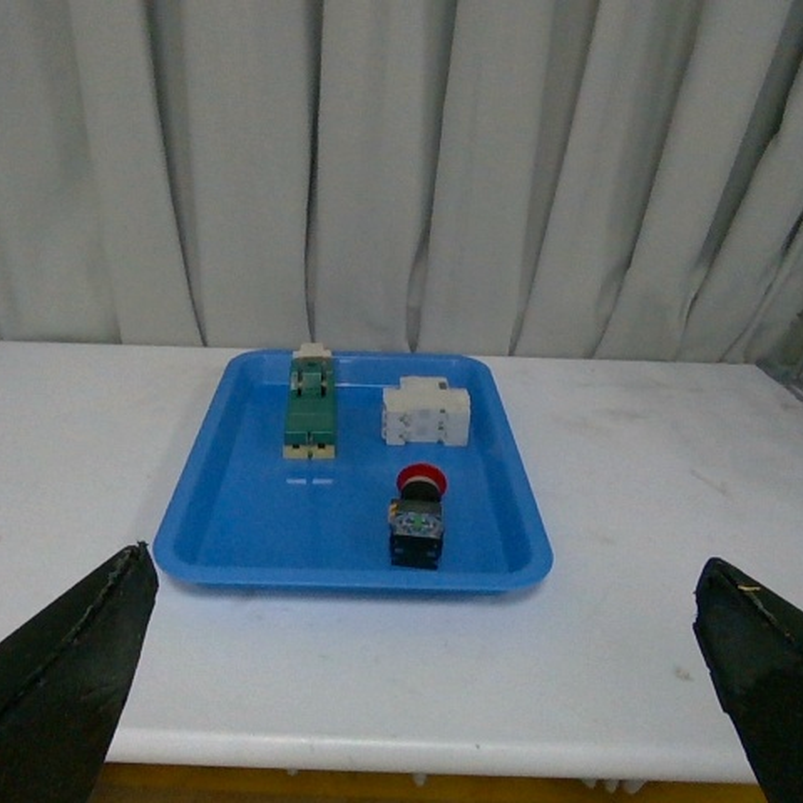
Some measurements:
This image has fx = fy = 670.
<question>How far do I need to slide sideways to line up with the blue tray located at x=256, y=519 (cm)?</question>
<answer>left 8.2</answer>
<question>how far till the fingertips are even with the blue tray
In cm, please.</question>
<answer>32.0</answer>
